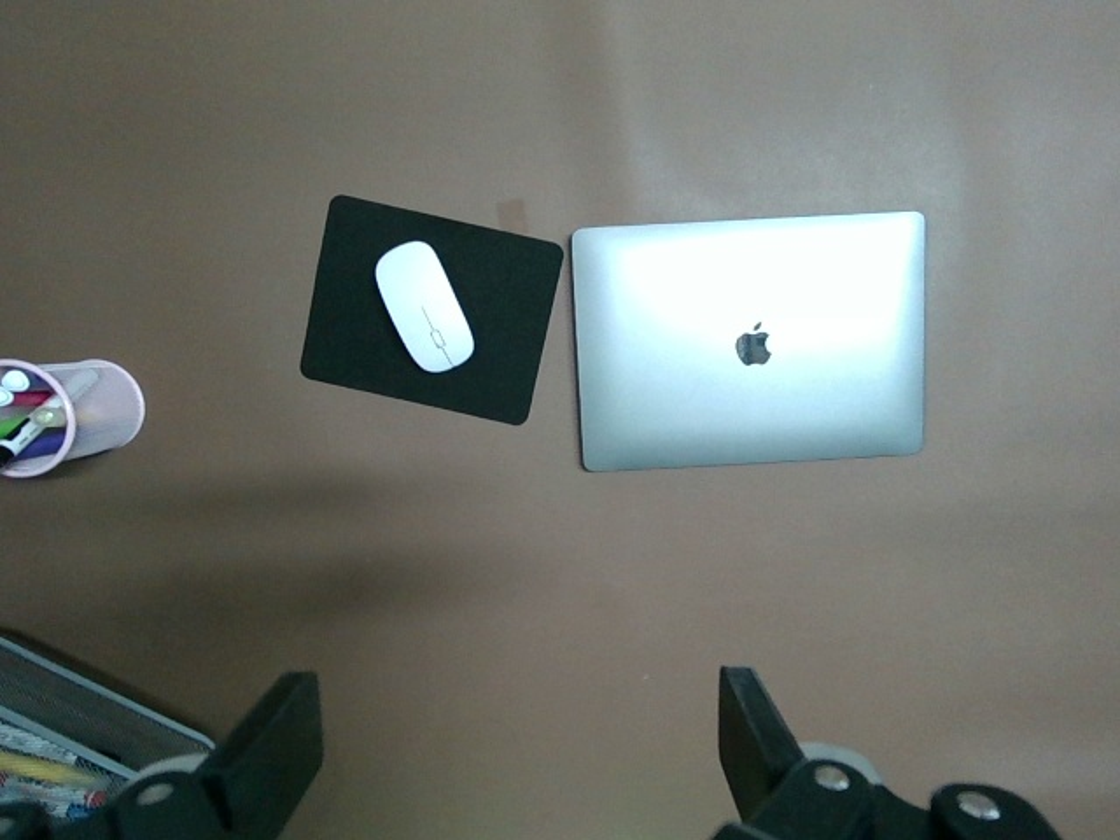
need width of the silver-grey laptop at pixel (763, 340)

20.7 cm

